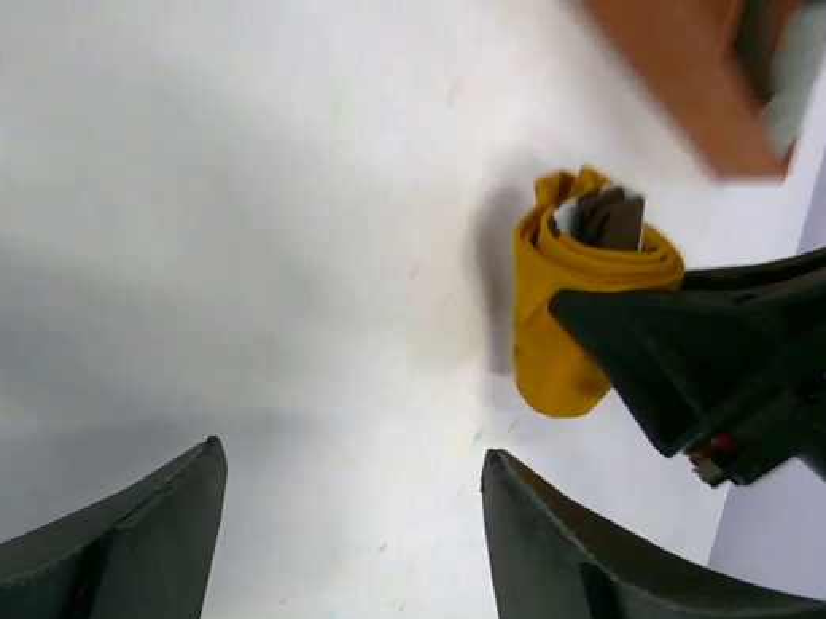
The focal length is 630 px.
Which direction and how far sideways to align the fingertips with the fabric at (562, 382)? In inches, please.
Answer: Estimate: 3.5 in to the right.
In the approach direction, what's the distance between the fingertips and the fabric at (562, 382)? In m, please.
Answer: Still 0.103 m.
